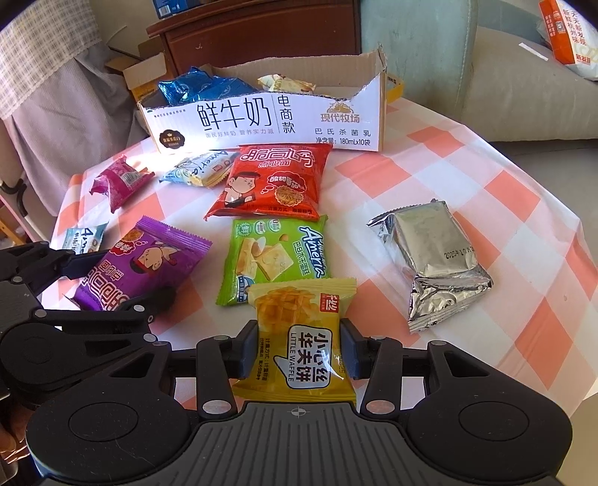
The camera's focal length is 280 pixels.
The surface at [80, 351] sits 9cm from the camera.
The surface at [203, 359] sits 8cm from the camera.
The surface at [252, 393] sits 12cm from the camera.
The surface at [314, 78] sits 37cm from the camera.
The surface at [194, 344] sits 19cm from the camera.
